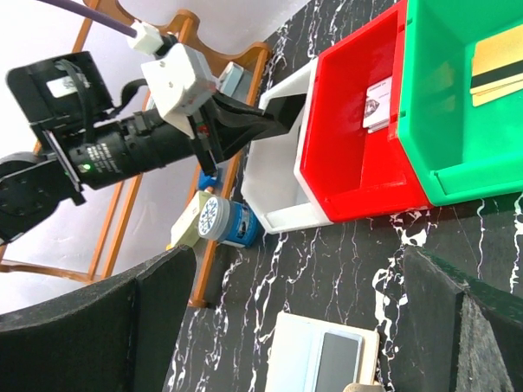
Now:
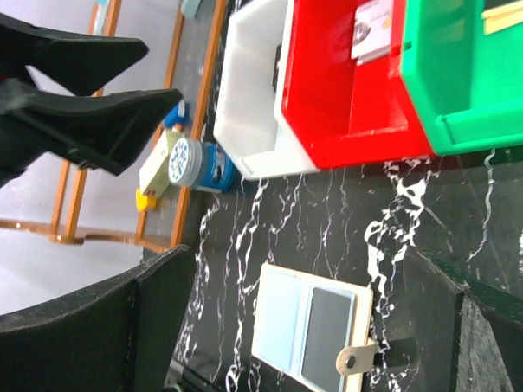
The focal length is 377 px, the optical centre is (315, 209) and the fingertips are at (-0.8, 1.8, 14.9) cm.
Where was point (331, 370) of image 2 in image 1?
out of view
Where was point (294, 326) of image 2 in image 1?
[305, 372]
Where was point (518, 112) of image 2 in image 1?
[496, 166]
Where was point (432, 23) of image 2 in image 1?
[428, 98]
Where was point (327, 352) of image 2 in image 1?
out of view
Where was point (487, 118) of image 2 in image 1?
[472, 171]
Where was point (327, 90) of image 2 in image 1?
[341, 153]
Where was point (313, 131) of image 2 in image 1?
[328, 188]
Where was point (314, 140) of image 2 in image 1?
[328, 195]
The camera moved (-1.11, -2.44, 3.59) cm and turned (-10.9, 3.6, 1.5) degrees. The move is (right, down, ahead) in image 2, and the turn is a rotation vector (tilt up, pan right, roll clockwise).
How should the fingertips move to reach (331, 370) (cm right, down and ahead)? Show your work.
Same point in image 1: out of view, so can't triangulate
Estimated depth: about 32.9 cm
Right of the camera: about 1.3 cm
Down from the camera: about 14.2 cm
Offset = (right, down, depth) - fingertips = (1.3, 14.2, 32.9) - (-0.8, 1.8, 14.9) = (2.1, 12.4, 18.0) cm
Between the fingers? no
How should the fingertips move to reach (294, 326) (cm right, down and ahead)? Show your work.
Same point in image 1: (305, 372)
Lens distortion: small
Corrected for the turn = (305, 372) rotated by (10.9, -3.6, -1.5) degrees = (286, 293)
Parallax in y = 293 - 326 = -33 px
Pixels from centre = 293 - 209 = 84 px
Depth = (focal length * move down - pixels from centre * move ahead) / parallax = (377 * (-2.44) - 84 * 3.59) / (-33) = (-919.88 - 301.56) / (-33) = -1221.44 / (-33) = 37.0 cm
Right of the camera = (x - centre x) * depth / focal length = (294 - 315) * 37.0 / 377 = -2.1 cm
Down from the camera = (y - centre y) * depth / focal length = (326 - 209) * 37.0 / 377 = 11.5 cm
Offset = (right, down, depth) - fingertips = (-2.1, 11.5, 37.0) - (-0.8, 1.8, 14.9) = (-1.3, 9.7, 22.1) cm
Between the fingers? no
